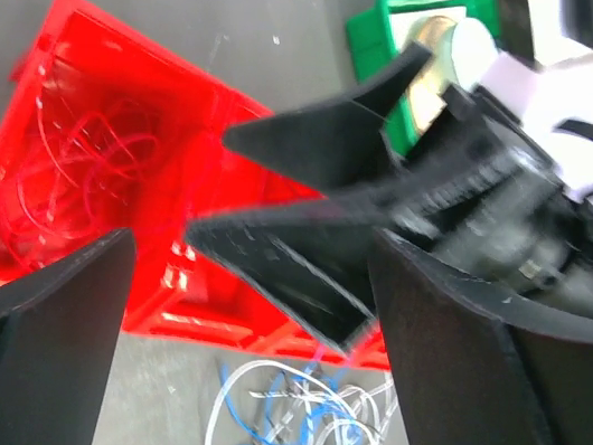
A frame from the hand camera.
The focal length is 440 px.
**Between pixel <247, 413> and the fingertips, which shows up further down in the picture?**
Pixel <247, 413>

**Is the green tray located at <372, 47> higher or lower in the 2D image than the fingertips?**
Higher

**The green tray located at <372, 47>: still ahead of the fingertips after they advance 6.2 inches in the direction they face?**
Yes

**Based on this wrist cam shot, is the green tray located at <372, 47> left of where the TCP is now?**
No

